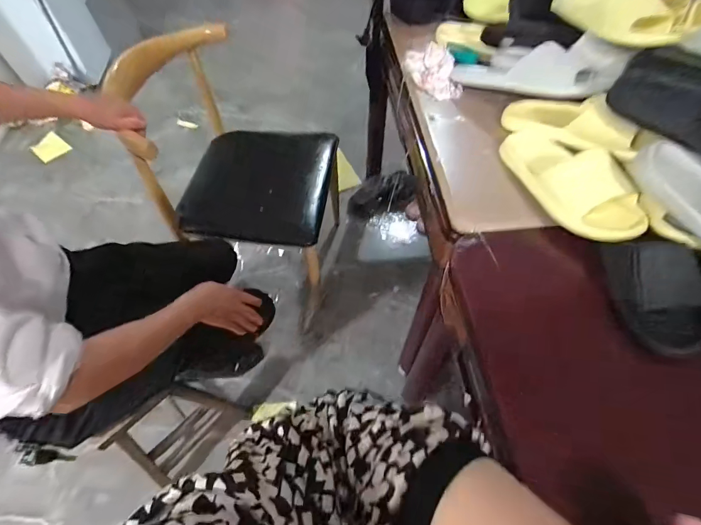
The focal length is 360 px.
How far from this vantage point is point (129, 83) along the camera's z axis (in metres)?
0.86

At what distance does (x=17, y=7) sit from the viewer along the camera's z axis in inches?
67.34

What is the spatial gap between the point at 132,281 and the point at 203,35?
0.64 meters

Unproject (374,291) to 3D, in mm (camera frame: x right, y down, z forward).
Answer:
(92, 111, 1387)

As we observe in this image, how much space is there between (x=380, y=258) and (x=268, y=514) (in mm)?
1317

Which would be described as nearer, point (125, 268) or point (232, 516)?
point (232, 516)

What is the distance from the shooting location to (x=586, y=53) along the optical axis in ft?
2.07

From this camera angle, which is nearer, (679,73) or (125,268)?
(679,73)

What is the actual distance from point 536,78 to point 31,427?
3.489 feet

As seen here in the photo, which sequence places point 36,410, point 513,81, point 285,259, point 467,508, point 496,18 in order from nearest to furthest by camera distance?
point 467,508 → point 36,410 → point 513,81 → point 496,18 → point 285,259

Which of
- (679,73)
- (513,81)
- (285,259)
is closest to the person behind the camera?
(679,73)

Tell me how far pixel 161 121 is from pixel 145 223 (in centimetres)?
94.1

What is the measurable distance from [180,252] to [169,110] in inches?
64.81

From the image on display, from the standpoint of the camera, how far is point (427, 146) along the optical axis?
2.162 feet

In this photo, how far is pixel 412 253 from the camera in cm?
144.5

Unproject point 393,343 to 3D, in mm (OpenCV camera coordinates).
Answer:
(155, 292, 1314)

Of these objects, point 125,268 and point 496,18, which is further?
point 125,268

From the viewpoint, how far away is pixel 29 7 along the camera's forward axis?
1.73 m

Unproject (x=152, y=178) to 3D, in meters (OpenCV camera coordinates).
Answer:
(-0.487, -0.206, 0.894)

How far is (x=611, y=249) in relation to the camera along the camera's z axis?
486mm

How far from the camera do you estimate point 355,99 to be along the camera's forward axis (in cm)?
168.4

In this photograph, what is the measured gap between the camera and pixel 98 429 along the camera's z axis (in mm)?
680

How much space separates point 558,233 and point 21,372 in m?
0.72
